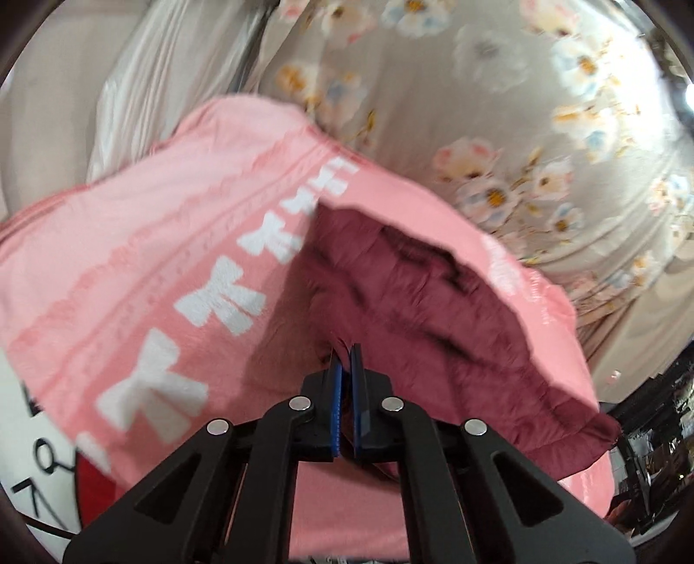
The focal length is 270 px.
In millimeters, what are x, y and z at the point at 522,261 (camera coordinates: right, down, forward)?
(706, -78, 903)

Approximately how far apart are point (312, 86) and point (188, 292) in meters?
0.724

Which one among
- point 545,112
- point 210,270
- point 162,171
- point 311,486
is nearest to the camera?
point 311,486

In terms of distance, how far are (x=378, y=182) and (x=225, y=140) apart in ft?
1.475

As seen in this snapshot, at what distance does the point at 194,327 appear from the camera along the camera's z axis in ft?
0.846

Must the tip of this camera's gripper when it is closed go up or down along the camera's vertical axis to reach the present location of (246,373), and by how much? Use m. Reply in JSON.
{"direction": "down", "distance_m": 0.062}

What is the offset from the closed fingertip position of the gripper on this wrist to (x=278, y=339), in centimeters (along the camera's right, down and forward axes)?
(-7.9, 3.3, 16.4)

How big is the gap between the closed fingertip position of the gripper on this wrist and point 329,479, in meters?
0.157

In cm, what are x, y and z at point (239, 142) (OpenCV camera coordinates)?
(-26.5, -33.9, 55.2)

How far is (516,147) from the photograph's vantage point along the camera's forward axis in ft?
2.029

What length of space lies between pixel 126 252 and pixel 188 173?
0.761ft

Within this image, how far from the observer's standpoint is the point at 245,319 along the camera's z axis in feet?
0.953

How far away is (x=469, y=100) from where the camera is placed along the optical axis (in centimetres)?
56.2

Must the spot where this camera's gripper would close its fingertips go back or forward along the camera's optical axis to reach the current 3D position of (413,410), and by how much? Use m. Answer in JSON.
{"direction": "back", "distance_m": 0.061}

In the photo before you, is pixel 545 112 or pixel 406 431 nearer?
pixel 406 431

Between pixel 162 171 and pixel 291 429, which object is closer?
pixel 291 429

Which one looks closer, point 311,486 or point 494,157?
point 311,486

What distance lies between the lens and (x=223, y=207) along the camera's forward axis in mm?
405

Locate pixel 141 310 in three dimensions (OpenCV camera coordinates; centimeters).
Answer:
(-23.5, 3.3, 23.6)

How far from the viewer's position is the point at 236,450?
5.7cm

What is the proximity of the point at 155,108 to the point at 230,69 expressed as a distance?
0.281 meters

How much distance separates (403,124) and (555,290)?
2.884 feet

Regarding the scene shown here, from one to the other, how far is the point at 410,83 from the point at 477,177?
0.364 meters

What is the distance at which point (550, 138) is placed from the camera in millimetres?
551

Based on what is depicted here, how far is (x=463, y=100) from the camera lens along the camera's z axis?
56.8cm

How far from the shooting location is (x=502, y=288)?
68.5cm

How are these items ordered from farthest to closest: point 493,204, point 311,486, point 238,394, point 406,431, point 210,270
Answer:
point 493,204 > point 210,270 > point 238,394 > point 311,486 > point 406,431
